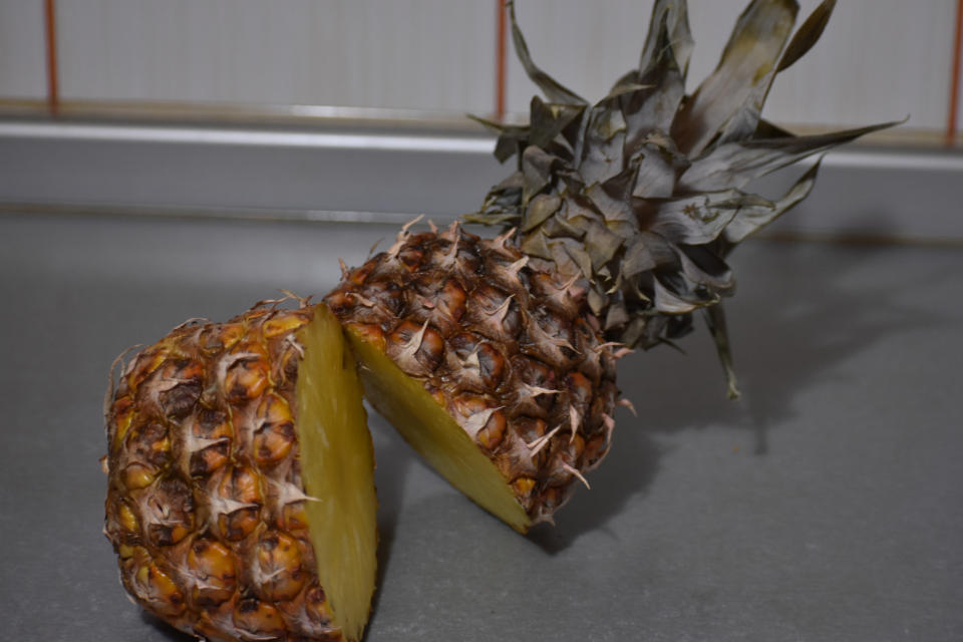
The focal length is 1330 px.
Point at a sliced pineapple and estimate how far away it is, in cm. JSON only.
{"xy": [482, 368], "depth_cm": 44.5}
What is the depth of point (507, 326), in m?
0.457
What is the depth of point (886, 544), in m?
0.487
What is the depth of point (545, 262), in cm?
49.5
